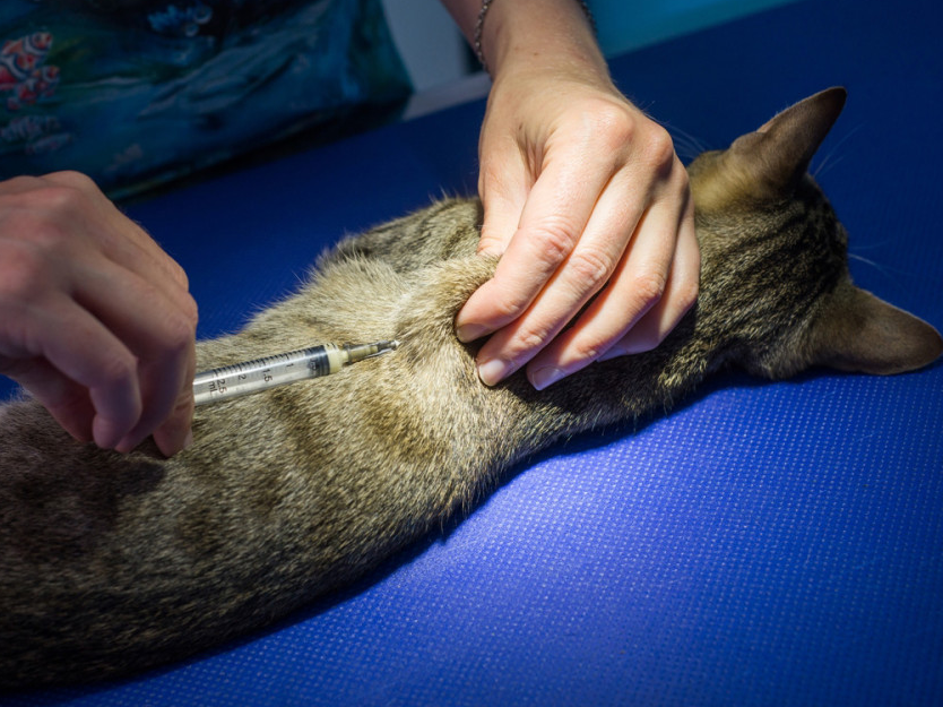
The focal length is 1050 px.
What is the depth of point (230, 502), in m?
0.309
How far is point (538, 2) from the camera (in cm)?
40.4
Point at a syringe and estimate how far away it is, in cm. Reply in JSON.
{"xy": [282, 370], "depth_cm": 32.8}
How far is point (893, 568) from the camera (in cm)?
30.3
